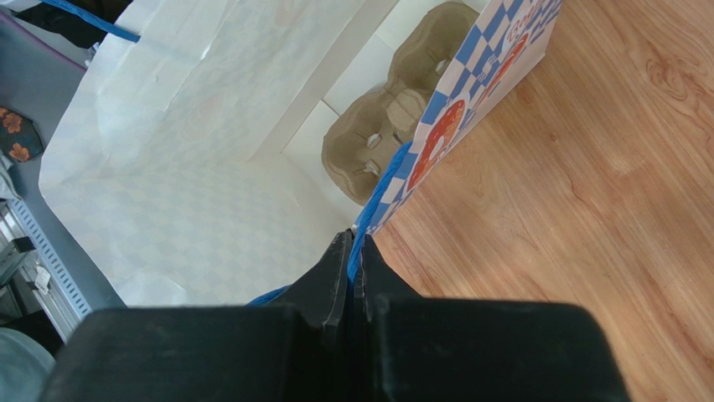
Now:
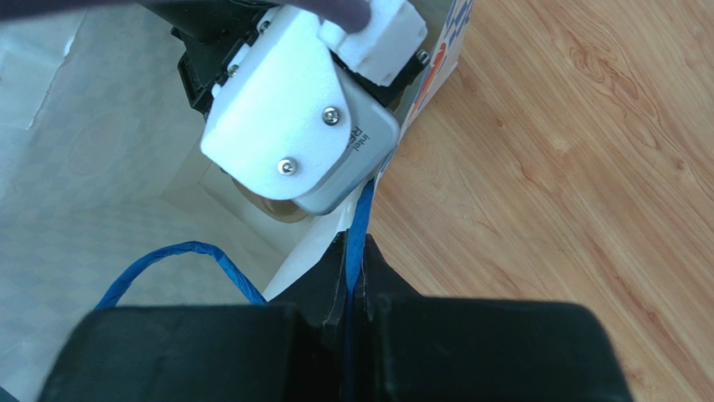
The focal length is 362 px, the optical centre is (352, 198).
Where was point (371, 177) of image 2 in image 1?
moved
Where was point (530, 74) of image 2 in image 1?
[593, 88]
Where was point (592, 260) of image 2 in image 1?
[643, 291]
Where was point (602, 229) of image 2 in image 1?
[659, 260]
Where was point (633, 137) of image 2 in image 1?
out of view
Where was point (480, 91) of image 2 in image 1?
[535, 103]
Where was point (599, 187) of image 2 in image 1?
[662, 215]
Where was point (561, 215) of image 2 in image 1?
[611, 240]
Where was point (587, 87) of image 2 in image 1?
[662, 105]
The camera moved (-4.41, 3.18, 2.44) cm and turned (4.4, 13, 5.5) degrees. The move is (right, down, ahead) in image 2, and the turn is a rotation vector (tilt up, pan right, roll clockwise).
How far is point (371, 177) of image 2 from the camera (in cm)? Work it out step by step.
In image 1: it moved, so can't triangulate
Depth by eye ≈ 12.9 cm
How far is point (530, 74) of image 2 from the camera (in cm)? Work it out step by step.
In image 1: (593, 88)
Lens distortion: small
With the camera's turn undone = (593, 88) rotated by (-4.4, -13, -5.5) degrees = (477, 112)
Parallax in x = 477 - 530 = -53 px
Pixels from centre = 477 - 352 = 125 px
Depth = (focal length · move right - pixels from centre · move ahead) / parallax = (362 · (-4.41) - 125 · 2.44) / (-53) = (-1596.42 - 305) / (-53) = -1901.42 / (-53) = 35.9 cm
